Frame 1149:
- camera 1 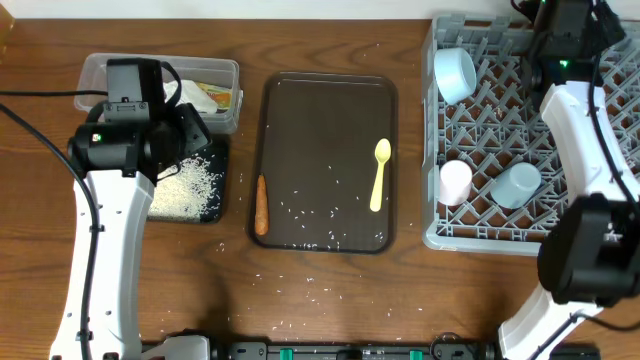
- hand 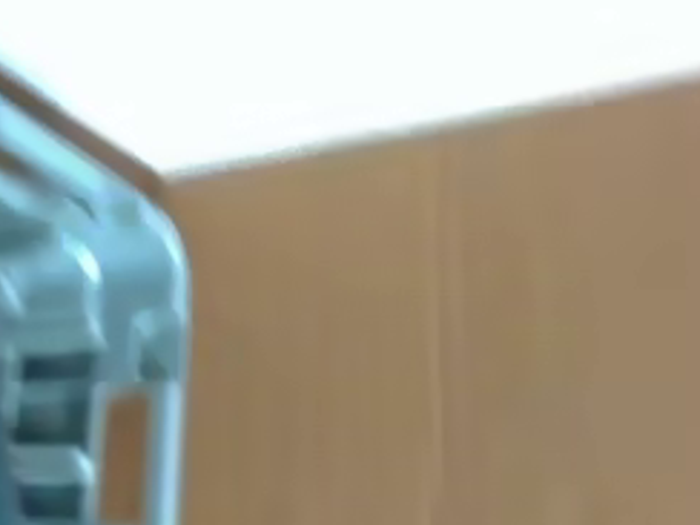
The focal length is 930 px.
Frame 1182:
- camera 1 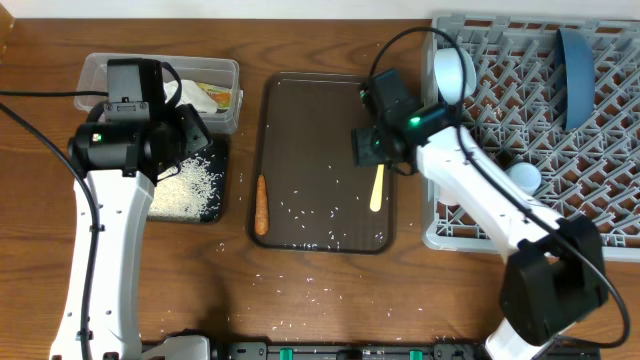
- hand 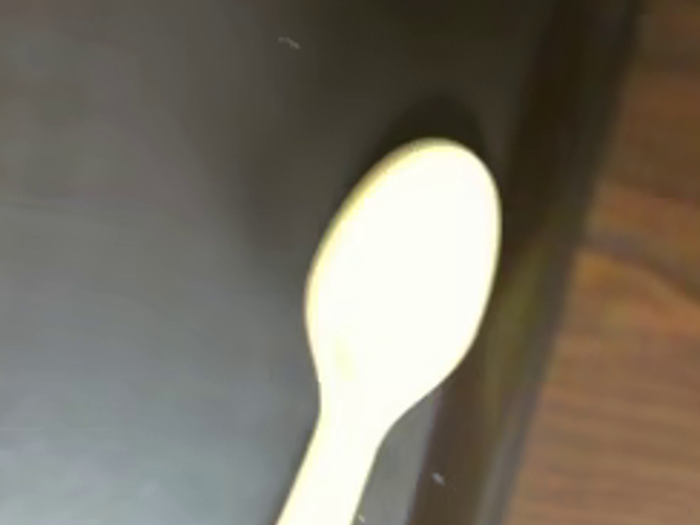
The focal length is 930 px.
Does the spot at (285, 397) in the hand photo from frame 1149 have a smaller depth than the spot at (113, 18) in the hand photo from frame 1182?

no

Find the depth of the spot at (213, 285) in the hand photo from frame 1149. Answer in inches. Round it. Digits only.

21

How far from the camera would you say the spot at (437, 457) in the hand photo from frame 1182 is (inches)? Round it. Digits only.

8

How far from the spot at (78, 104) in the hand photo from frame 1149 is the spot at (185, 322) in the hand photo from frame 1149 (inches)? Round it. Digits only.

6

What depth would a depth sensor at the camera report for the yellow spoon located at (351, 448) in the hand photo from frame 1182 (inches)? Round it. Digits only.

8

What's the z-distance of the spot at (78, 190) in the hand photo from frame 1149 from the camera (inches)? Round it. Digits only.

14

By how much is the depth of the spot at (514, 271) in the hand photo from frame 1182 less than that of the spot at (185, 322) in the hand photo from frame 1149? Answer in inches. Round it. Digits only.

7

